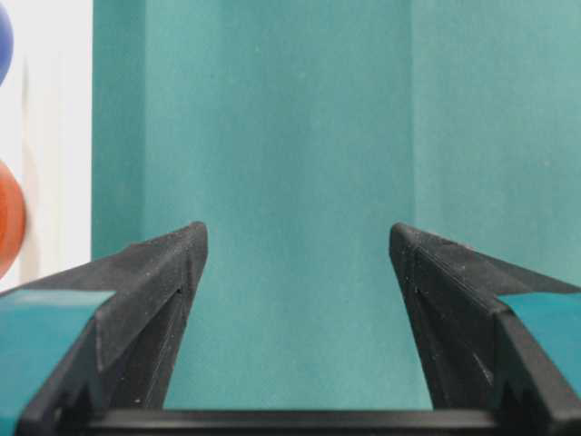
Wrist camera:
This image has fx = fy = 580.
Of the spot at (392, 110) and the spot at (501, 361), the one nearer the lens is the spot at (501, 361).
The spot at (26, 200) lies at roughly 24.3 cm from the camera.
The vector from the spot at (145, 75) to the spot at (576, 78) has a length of 19.7 cm.
